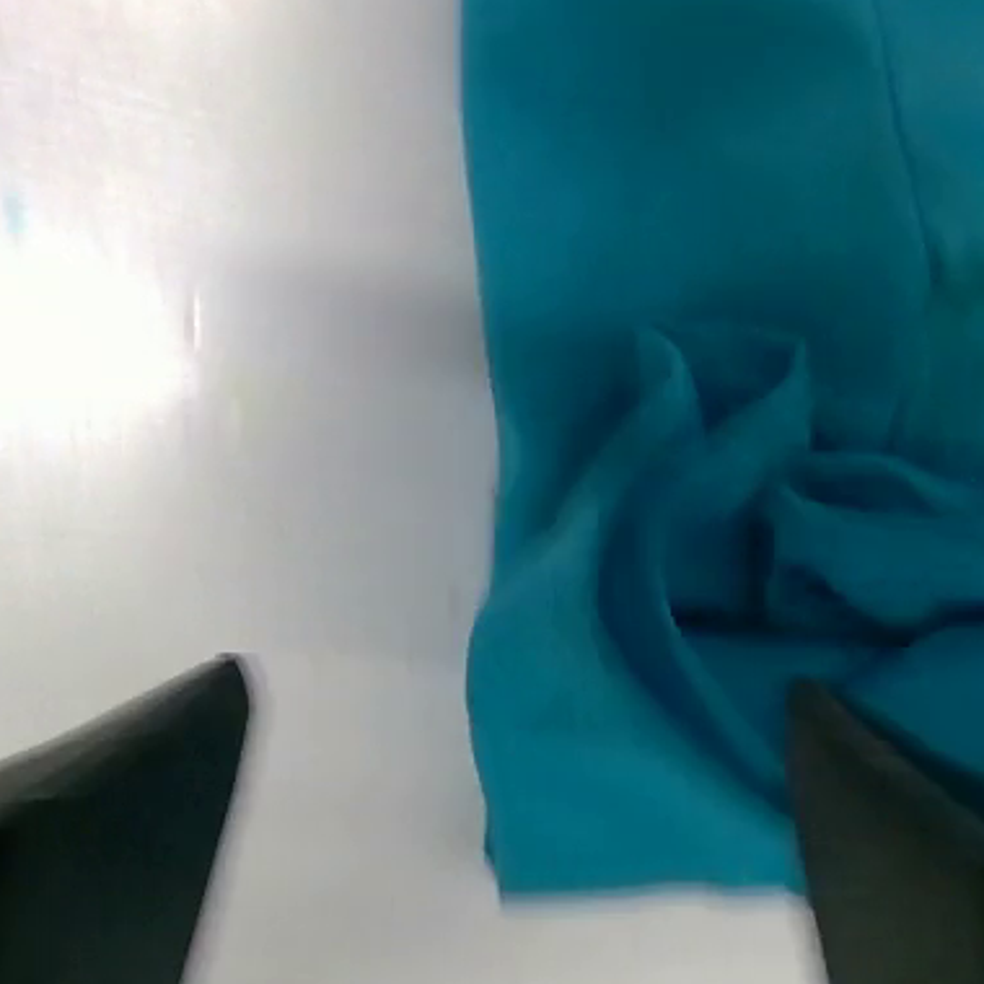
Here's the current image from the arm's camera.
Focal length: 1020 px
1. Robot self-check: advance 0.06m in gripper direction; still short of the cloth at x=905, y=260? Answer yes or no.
yes
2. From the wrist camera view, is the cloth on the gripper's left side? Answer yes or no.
no
